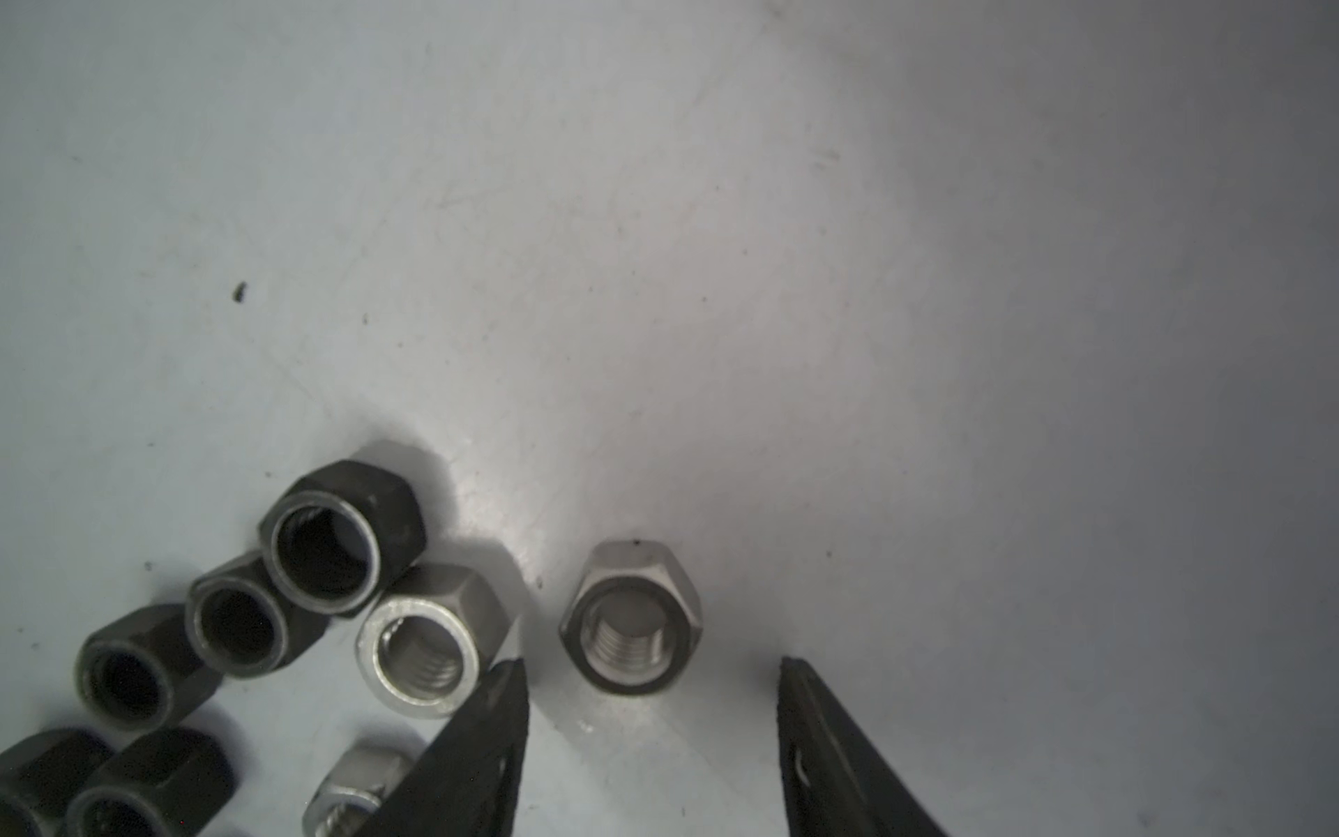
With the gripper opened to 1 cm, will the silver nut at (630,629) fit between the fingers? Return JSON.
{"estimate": false}
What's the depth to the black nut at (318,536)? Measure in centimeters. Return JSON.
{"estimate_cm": 9.1}
